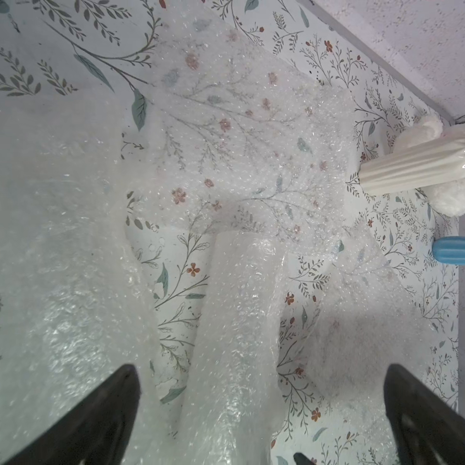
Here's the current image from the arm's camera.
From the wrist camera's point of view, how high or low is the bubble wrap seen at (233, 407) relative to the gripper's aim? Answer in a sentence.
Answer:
In the gripper's frame, the bubble wrap seen at (233, 407) sits relative to its pointing line, up or down, at 152 millimeters down.
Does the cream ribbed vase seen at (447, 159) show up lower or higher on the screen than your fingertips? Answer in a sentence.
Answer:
The cream ribbed vase seen at (447, 159) is higher in the shot.
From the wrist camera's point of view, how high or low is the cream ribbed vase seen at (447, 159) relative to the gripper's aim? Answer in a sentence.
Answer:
In the gripper's frame, the cream ribbed vase seen at (447, 159) sits relative to its pointing line, up or down, at 12 millimeters up.
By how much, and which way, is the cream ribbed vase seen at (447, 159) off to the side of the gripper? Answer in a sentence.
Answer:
Centering the tool tip on the cream ribbed vase seen at (447, 159) calls for a sideways translation of 243 millimeters to the right.
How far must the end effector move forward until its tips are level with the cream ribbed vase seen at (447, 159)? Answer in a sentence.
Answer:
Looking down the gripper's axis, the fingertips are behind the cream ribbed vase seen at (447, 159) by 286 millimeters.
